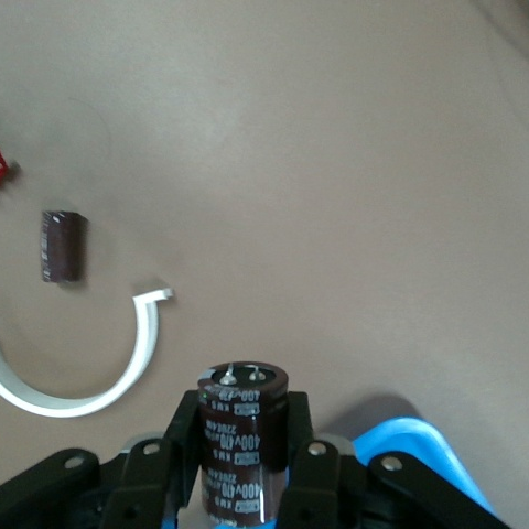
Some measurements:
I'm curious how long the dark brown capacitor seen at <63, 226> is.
Around 0.060 metres
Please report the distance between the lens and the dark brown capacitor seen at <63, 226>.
Around 0.365 metres
